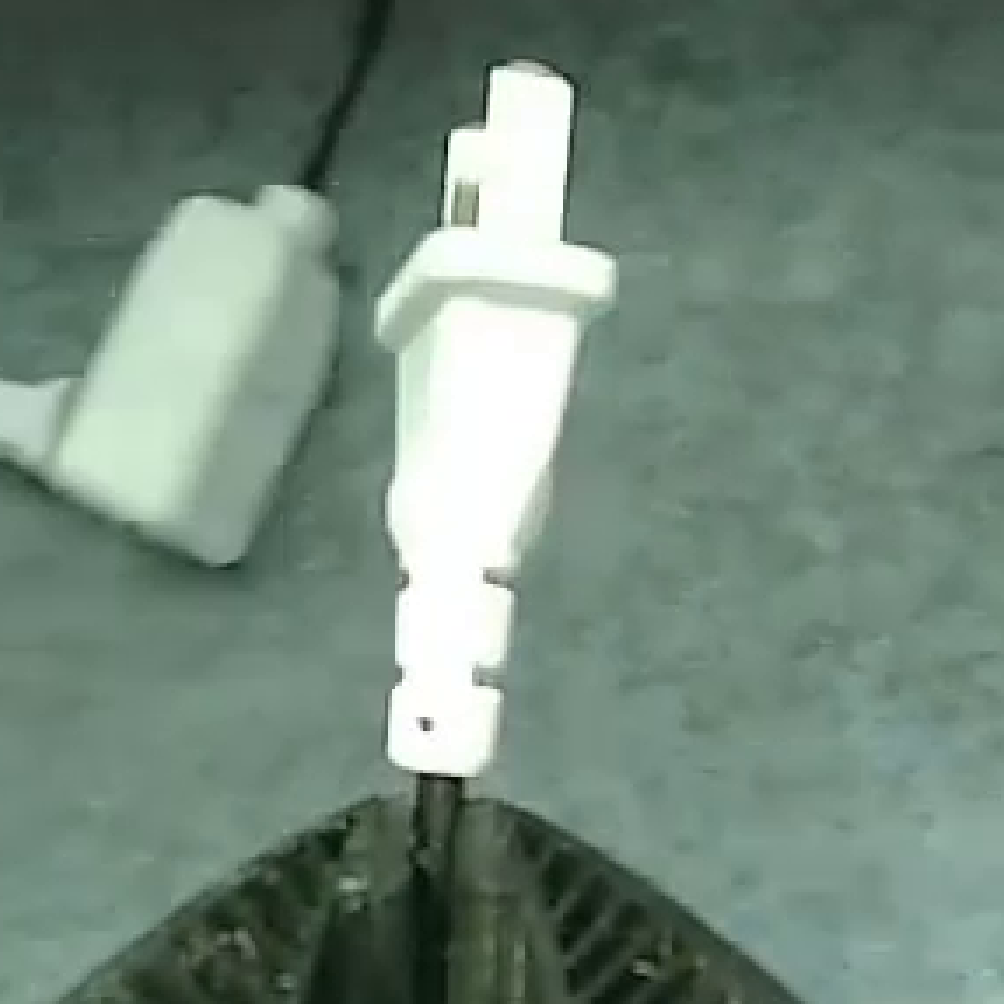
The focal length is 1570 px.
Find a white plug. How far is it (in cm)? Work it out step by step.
Position in the image: (176, 432)
Edges: (45, 484), (182, 204)
Size in the image = sqrt((182 - 45)^2 + (484 - 204)^2) = 312 px
True size ≈ 4.4 cm
Depth = focal length * true size / size in the image = 1570 * 4.4 / 312 = 22.1 cm
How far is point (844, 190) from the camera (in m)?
0.253
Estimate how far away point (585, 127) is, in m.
0.257
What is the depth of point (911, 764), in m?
0.236
